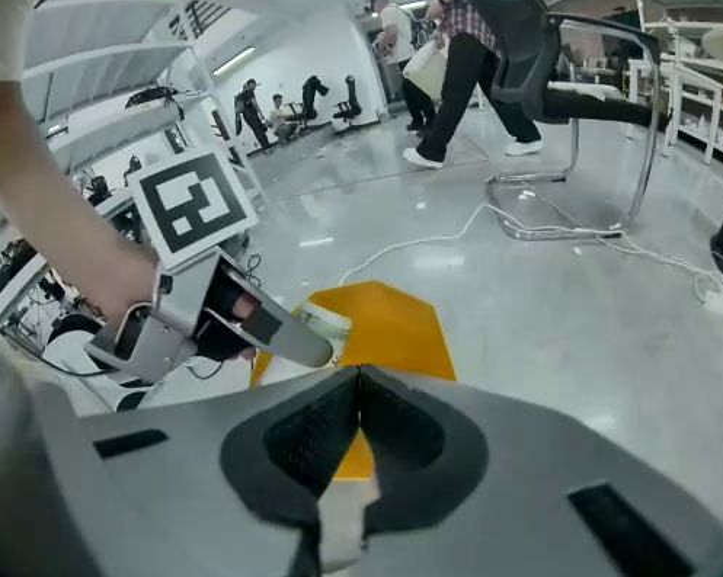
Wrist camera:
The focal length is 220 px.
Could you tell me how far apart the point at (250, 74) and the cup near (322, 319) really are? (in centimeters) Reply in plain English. Straight-line distance, the point at (250, 74) to the cup near (322, 319): 599 centimeters.
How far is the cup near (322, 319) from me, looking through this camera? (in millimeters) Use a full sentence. Seen from the camera, the cup near (322, 319) lies at a depth of 201 millimeters.
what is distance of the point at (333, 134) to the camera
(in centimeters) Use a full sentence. The distance between the lens and the point at (333, 134) is 421 centimeters.
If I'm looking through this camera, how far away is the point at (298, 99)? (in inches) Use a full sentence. The point at (298, 99) sits 143 inches from the camera.
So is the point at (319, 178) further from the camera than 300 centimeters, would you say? No
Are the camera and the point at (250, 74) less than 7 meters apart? Yes
